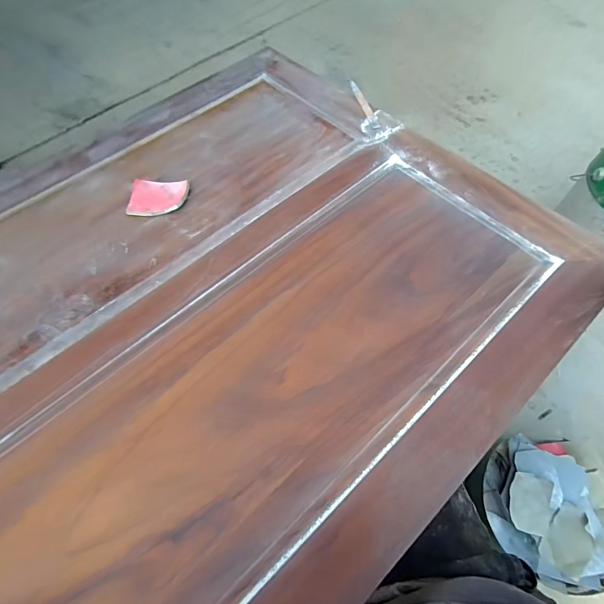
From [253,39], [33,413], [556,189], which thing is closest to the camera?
[33,413]

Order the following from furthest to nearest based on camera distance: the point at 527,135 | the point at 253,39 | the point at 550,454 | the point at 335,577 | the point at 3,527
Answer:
the point at 253,39, the point at 527,135, the point at 550,454, the point at 3,527, the point at 335,577

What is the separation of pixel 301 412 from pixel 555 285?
41.2cm

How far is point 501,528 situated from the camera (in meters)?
0.610

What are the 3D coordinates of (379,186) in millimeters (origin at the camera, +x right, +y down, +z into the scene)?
(139, -203, 582)

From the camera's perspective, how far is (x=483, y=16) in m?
1.703

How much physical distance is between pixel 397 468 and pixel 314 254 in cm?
32.0

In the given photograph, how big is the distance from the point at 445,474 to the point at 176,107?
0.837 metres

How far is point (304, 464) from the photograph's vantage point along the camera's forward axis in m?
0.383

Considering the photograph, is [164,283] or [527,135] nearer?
[164,283]

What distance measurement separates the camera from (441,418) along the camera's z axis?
39.5 cm

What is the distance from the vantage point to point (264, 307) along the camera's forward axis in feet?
1.587

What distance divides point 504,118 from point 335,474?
1.473 meters

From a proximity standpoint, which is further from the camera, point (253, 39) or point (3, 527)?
point (253, 39)

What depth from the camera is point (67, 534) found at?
1.190ft

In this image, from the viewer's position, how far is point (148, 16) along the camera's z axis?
158.7cm

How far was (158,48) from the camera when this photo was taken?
4.772ft

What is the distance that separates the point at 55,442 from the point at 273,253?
38.0cm

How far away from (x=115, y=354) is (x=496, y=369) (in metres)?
0.519

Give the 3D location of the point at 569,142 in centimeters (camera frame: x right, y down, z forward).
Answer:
(96.2, -56.8, 116.2)

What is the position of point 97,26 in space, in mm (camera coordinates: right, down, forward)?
(-915, -1238, 1567)

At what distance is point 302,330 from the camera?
1.505 ft
